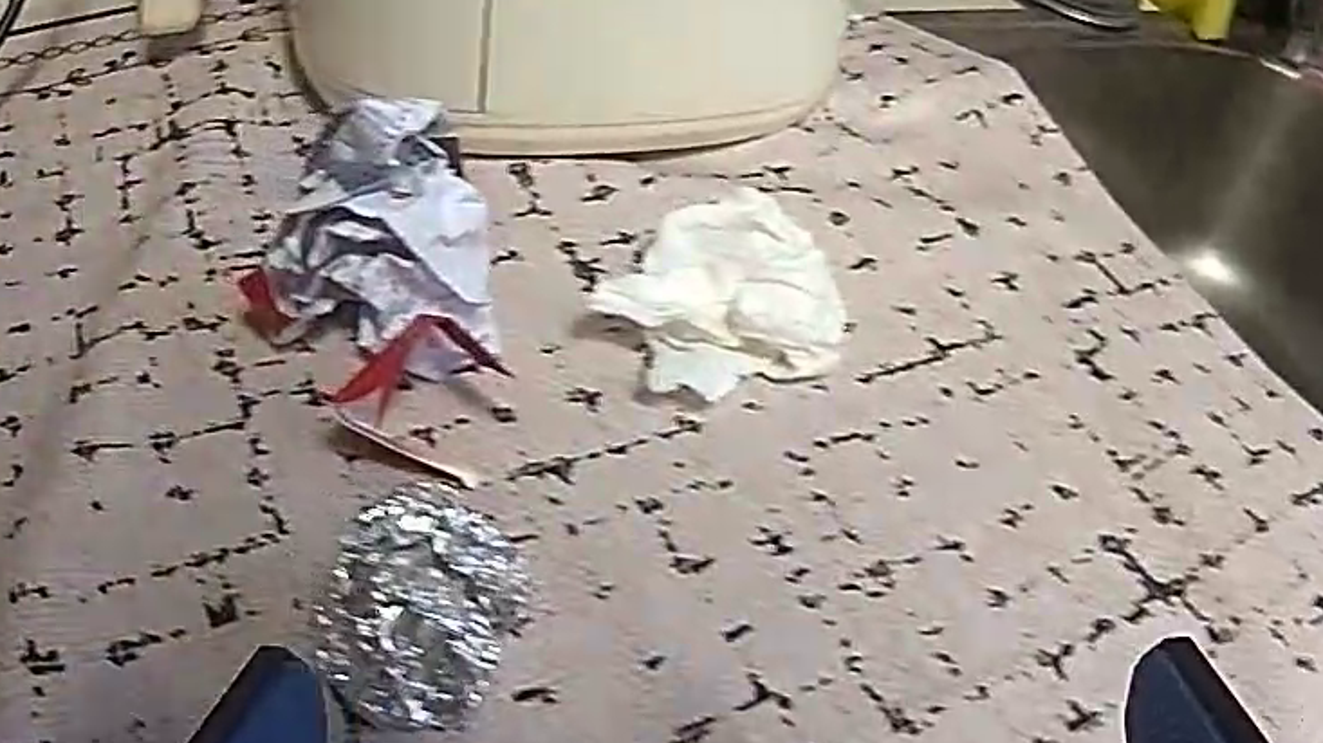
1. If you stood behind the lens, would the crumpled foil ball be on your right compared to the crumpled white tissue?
no
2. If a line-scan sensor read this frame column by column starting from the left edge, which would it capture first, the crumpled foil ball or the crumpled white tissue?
the crumpled foil ball
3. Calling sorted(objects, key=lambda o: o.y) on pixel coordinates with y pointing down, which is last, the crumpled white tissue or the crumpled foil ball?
the crumpled foil ball
